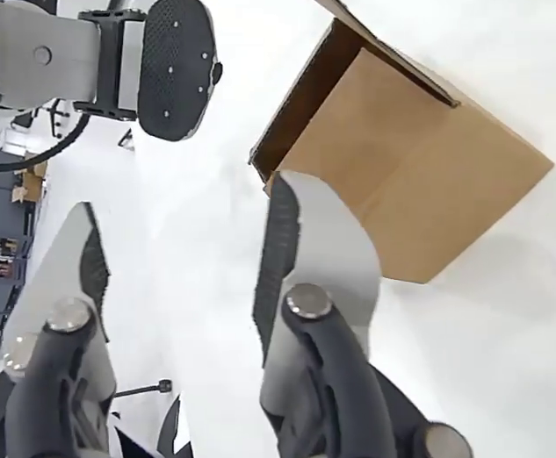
What's the depth of pixel [248, 60] in this frame?
Options: 196 mm | 395 mm | 97 mm | 797 mm
-> 395 mm
Can you tell how much farther the camera is from pixel [122, 175] than from pixel [546, 17]?
Options: 2222 mm | 1548 mm
-> 2222 mm
What is the Euclidean distance between pixel [546, 17] and pixel [122, 175]?
Options: 717 mm | 1331 mm | 4588 mm | 2471 mm
-> 2471 mm
Compute the depth of pixel [129, 170] in camera coordinates.
Options: 1637 mm | 2341 mm
-> 2341 mm
Estimate the distance from the camera to pixel [148, 355].
Options: 433 mm | 1833 mm | 891 mm
-> 1833 mm
